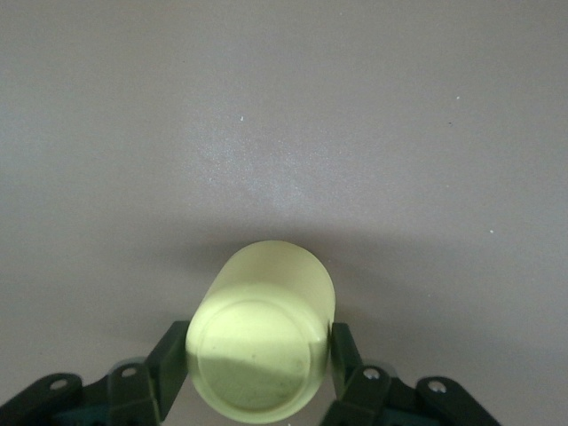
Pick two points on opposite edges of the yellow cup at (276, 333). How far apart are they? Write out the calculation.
Actual span ≈ 5.4 cm
Edges: (191, 321), (327, 341)
Span in pixels = √((327 − 191)² + (341 − 321)²) = 137 px
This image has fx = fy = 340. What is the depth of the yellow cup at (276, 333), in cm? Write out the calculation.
Depth = focal length × actual span ÷ span in pixels = 340 × 5.4 ÷ 137 = 13.4 cm
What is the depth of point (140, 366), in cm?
11.6
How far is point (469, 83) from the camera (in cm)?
20.5
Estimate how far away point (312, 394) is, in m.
0.13
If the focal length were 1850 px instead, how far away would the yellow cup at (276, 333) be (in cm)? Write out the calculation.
Depth = focal length × actual span ÷ span in pixels = 1850 × 5.4 ÷ 137 = 72.9 cm
